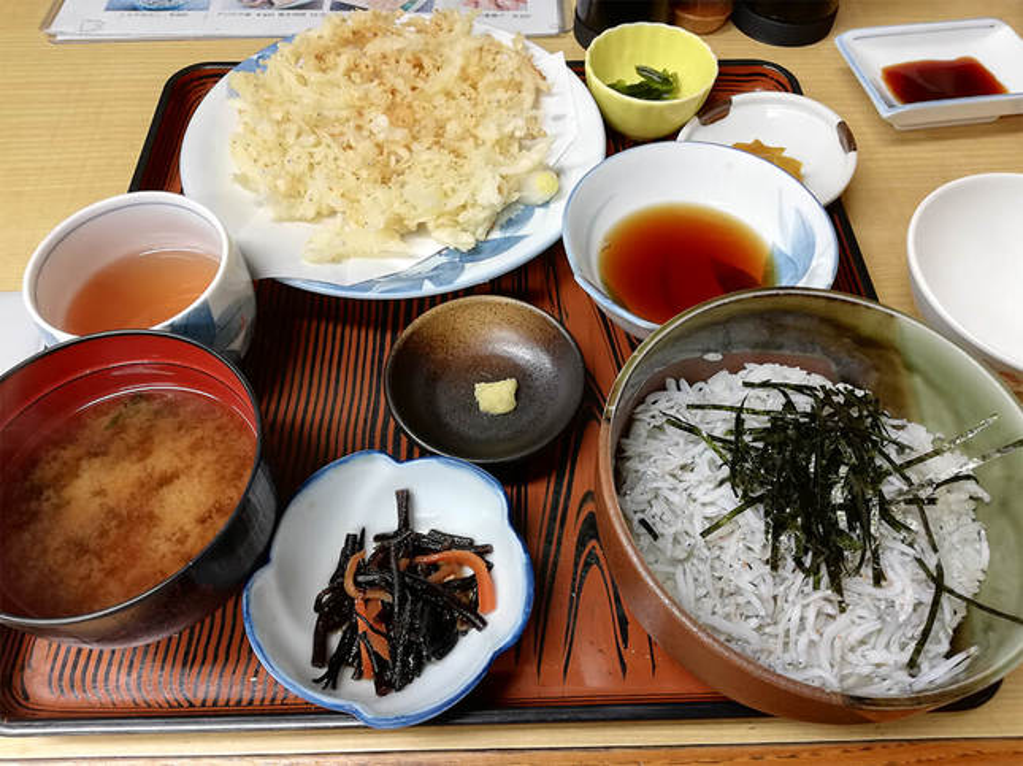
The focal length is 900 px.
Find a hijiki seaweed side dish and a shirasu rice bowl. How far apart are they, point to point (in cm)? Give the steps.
Hijiki seaweed side dish: pixel (400, 603), depth: about 35.3 cm
Shirasu rice bowl: pixel (785, 593), depth: about 34.5 cm
Difference in the image plane: about 15.0 cm
Depth difference = 35.3 - 34.5 = 0.8 cm
Total distance = sqrt(difference in the image plane^2 + depth difference^2) = sqrt(15.0^2 + 0.8^2) = 15.0 cm
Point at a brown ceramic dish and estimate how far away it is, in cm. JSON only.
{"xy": [473, 360], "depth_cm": 44.6}
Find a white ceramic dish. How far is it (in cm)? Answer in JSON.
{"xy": [387, 273], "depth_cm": 44.8}
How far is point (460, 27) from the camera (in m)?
0.53
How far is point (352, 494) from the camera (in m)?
0.39
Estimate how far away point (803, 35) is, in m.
0.61
